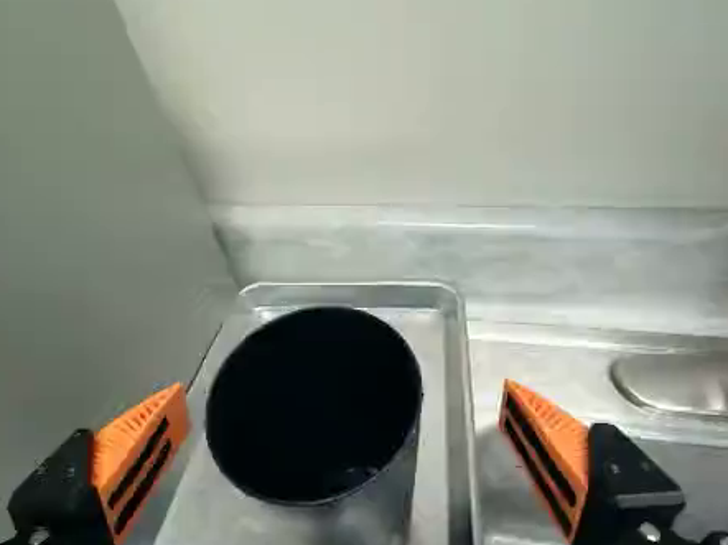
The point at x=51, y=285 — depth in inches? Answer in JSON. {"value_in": 8.1}
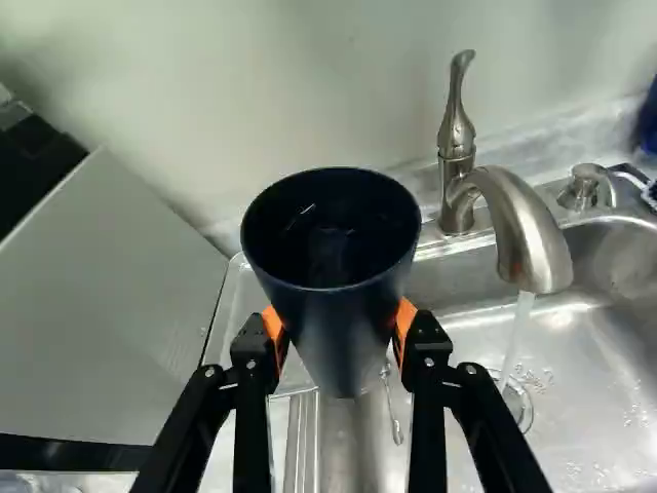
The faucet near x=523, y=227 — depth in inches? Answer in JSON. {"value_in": 7.7}
